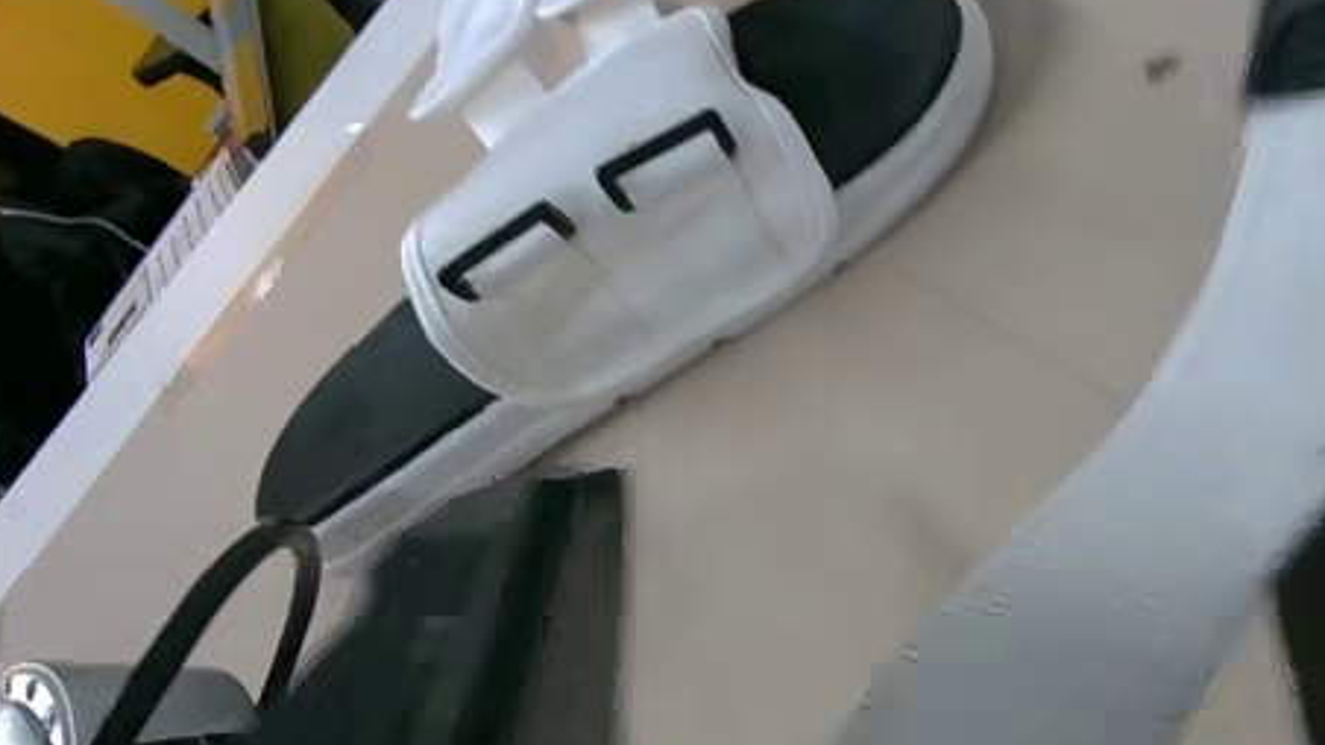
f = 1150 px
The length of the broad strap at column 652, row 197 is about 4.0 in.
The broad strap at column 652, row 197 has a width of 2.8 in.
